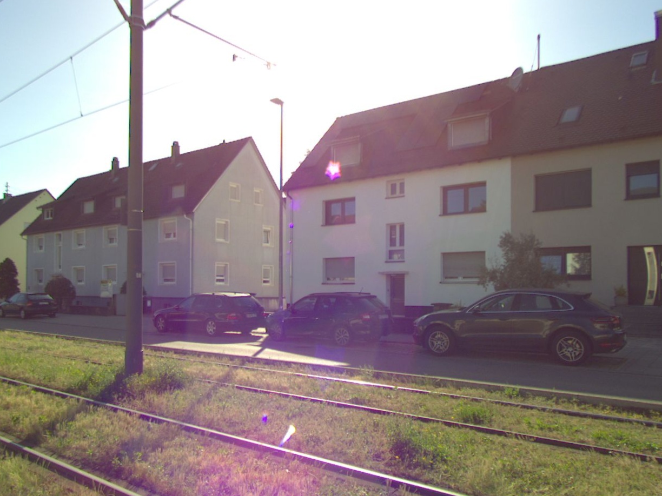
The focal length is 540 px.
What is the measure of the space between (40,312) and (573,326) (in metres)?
24.7

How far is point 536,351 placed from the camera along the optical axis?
12.1m

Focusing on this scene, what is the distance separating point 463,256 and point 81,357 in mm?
16643

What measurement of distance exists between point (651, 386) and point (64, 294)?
1409 inches

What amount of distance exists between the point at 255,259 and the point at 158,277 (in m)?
6.80

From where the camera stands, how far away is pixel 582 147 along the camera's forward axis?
2083cm

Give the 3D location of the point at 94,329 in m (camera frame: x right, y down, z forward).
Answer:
(-9.95, 3.34, 21.75)

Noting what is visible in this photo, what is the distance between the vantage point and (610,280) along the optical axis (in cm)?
1999

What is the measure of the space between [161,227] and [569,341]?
94.0 feet

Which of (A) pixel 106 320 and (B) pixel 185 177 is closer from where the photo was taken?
(A) pixel 106 320

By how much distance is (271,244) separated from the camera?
3940cm

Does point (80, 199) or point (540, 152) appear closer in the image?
point (540, 152)

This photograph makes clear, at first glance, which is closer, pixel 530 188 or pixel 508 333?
pixel 508 333

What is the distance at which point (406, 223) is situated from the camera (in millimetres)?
24647

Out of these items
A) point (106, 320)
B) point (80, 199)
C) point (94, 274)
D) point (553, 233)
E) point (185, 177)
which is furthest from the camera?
point (80, 199)

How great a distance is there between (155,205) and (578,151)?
26062mm

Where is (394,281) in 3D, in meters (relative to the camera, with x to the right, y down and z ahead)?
(2.84, 1.52, 25.27)

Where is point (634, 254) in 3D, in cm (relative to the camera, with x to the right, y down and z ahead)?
(1043, 25, 1987)

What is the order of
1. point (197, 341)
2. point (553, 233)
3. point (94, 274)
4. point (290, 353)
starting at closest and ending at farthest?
1. point (290, 353)
2. point (197, 341)
3. point (553, 233)
4. point (94, 274)

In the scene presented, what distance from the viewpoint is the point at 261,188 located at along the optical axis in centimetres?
3858

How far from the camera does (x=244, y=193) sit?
37.0m

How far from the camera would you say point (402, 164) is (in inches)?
984

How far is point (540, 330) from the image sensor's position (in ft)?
39.3
